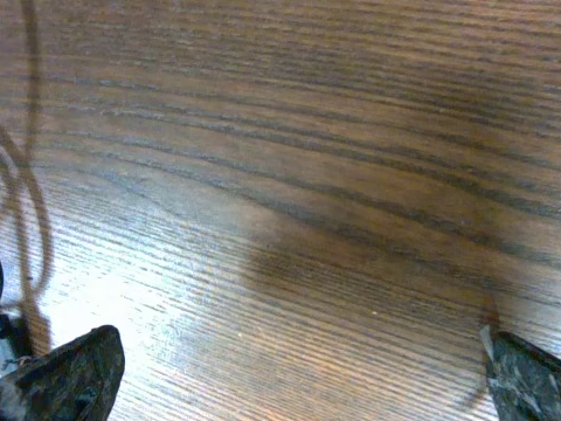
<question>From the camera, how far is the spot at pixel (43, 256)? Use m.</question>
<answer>0.141 meters.</answer>
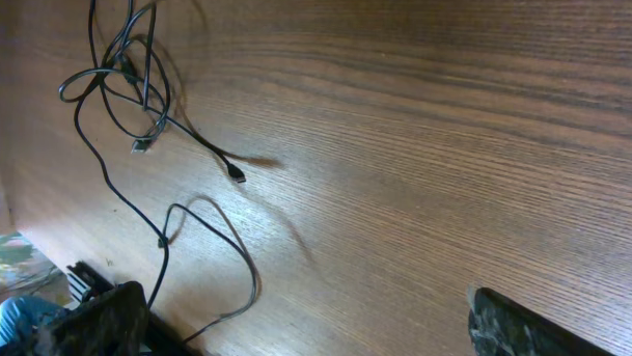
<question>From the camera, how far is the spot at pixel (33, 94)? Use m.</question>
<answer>0.513 meters.</answer>
